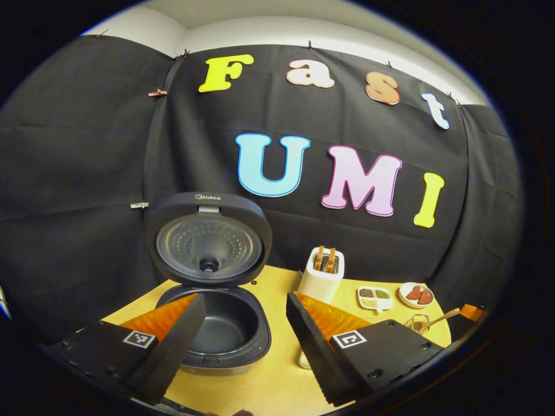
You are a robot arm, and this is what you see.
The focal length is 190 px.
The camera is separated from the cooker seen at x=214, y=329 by 328 millimeters.
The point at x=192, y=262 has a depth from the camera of 336 millimeters.
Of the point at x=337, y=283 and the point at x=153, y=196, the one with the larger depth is the point at x=153, y=196.
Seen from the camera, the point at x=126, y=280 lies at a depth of 676 millimeters.
